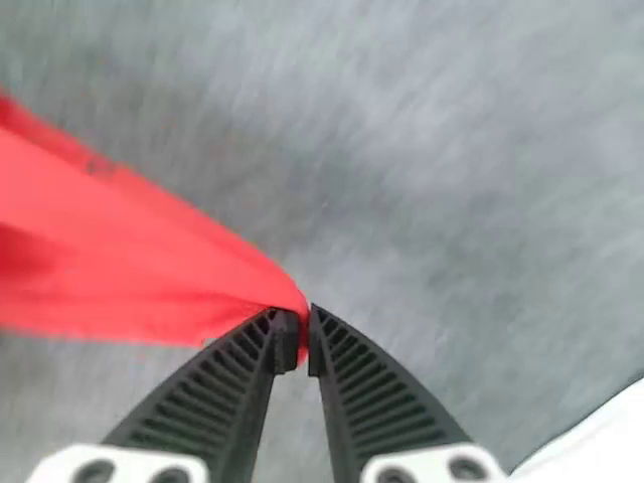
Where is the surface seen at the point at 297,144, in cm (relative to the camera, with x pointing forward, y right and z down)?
(30.7, -2.3, -6.6)

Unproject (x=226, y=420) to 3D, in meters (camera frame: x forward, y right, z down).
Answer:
(0.089, -0.020, 0.035)

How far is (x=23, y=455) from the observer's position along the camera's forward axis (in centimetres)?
26.6

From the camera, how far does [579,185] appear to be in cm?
33.4

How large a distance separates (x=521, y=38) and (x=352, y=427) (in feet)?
1.107

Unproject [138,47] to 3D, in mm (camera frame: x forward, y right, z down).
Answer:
(296, -125, -126)

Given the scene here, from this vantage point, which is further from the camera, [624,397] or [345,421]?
[624,397]

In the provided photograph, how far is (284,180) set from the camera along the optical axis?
0.304m

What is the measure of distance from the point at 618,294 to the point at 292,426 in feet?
0.820

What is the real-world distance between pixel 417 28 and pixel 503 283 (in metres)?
0.191

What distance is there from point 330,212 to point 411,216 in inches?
2.23

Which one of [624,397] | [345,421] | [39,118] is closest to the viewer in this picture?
[345,421]

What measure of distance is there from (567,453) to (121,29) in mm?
408

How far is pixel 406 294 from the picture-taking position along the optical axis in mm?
309

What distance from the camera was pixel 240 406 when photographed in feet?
0.305

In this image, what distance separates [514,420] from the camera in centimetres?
31.1

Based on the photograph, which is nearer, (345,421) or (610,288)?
(345,421)

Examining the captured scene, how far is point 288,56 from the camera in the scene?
0.310 meters

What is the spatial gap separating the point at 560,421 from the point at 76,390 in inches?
12.45

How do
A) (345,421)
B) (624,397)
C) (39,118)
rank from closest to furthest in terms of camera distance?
1. (345,421)
2. (39,118)
3. (624,397)

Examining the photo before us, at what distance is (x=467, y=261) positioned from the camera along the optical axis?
0.318 meters

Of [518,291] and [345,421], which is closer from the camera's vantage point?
[345,421]

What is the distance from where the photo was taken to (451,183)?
32.1 cm
